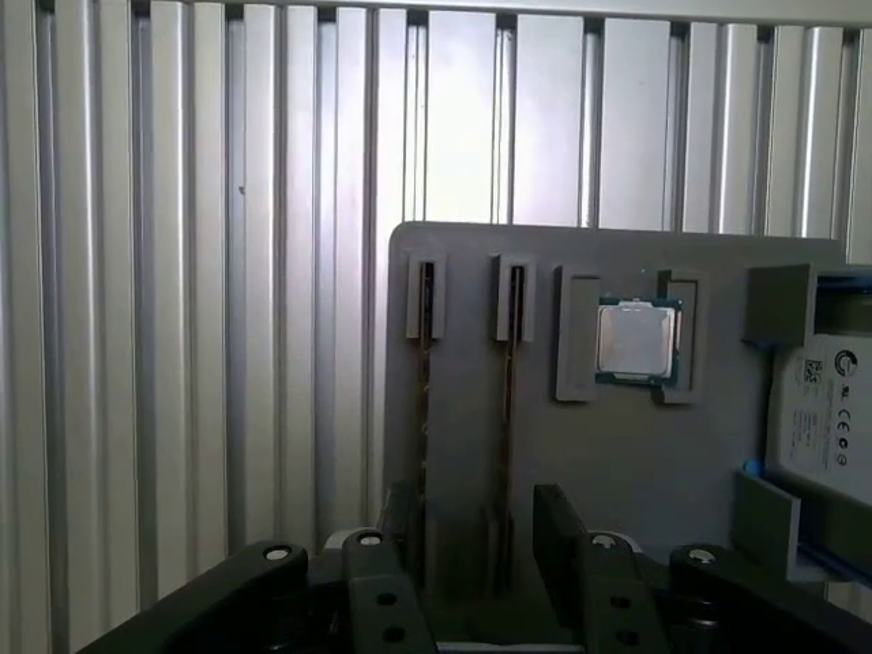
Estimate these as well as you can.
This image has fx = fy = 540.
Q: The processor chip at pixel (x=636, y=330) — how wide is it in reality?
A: 3.2 cm.
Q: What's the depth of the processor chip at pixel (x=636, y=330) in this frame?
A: 22.9 cm.
